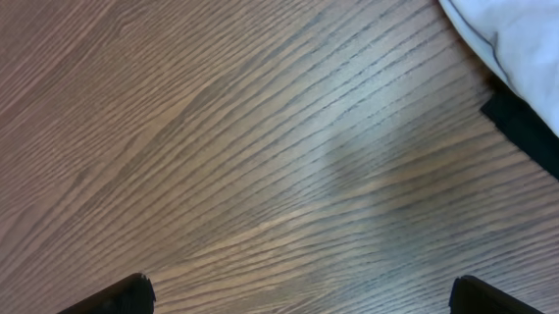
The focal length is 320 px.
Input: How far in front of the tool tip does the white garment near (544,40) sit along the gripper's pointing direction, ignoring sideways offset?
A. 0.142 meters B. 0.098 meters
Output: B. 0.098 meters
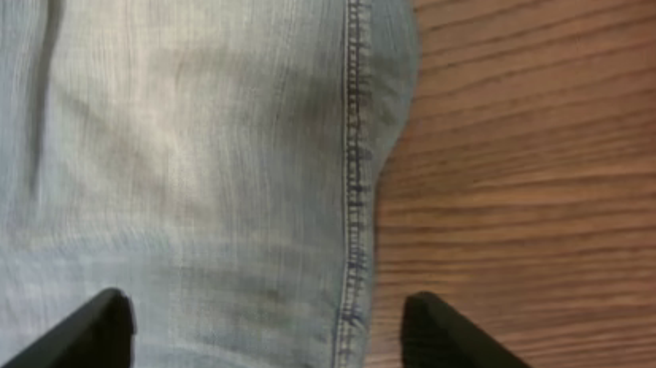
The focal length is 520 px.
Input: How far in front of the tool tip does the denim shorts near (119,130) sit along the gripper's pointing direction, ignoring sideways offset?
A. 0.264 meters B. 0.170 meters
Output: B. 0.170 meters
